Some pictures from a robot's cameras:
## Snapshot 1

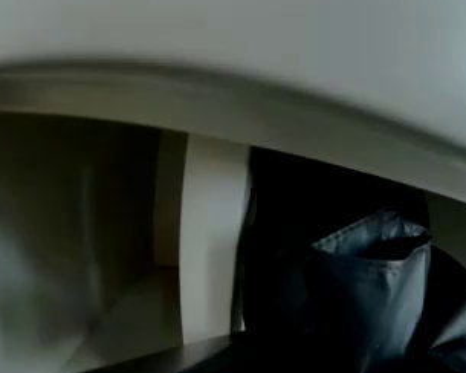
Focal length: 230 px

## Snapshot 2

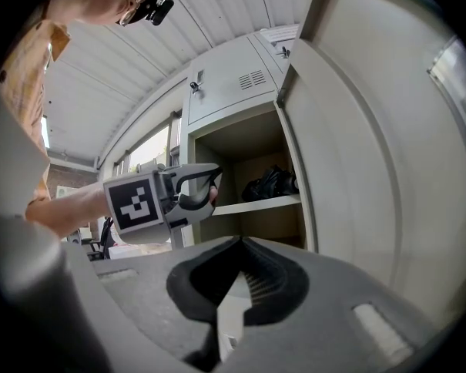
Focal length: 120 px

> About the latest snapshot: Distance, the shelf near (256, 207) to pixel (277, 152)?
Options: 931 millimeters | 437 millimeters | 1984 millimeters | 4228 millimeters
437 millimeters
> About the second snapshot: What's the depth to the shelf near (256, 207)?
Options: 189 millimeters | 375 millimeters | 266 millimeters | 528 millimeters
266 millimeters
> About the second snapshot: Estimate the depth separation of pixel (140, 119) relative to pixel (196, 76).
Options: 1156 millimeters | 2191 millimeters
1156 millimeters
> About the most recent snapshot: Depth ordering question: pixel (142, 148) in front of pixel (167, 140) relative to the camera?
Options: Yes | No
No
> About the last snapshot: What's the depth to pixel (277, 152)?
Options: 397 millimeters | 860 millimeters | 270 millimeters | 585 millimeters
585 millimeters
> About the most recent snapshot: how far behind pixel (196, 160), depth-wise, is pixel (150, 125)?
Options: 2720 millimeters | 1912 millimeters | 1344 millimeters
1344 millimeters
